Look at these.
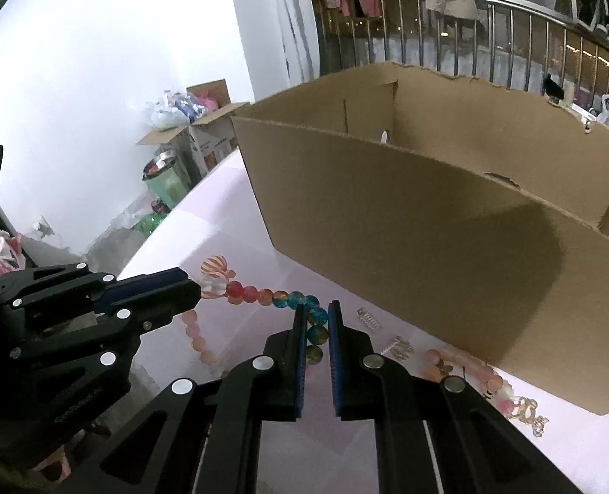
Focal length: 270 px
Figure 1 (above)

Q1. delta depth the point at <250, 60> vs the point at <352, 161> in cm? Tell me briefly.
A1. Approximately 86.5 centimetres.

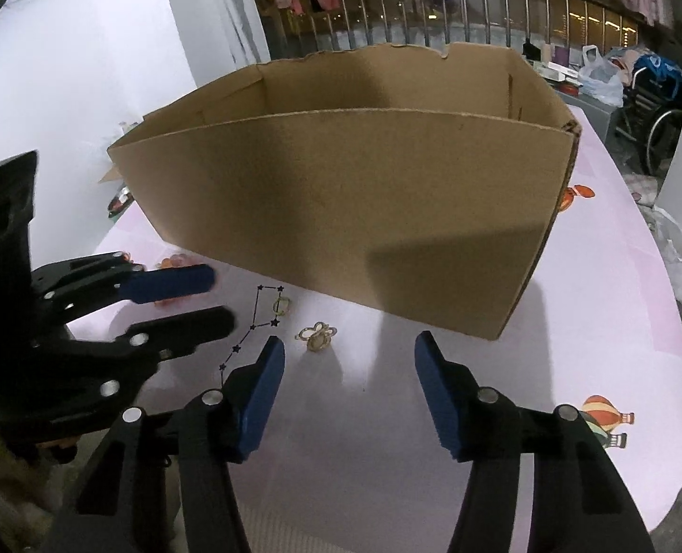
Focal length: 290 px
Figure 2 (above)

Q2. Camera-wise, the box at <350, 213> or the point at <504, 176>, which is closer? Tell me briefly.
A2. The point at <504, 176>.

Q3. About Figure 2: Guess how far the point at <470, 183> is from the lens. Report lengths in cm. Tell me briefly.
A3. The depth is 7.2 centimetres.

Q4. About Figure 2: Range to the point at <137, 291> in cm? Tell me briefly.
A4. Approximately 12.8 centimetres.

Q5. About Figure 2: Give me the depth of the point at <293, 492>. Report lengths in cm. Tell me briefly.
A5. The camera is 10.5 centimetres from the point at <293, 492>.

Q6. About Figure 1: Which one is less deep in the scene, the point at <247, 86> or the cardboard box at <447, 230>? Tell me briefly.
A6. The cardboard box at <447, 230> is in front.

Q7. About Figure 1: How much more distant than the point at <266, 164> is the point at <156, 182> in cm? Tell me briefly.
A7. 86.1 centimetres behind.

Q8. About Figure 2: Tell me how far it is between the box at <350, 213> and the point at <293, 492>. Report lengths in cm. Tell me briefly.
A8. roughly 12.5 centimetres

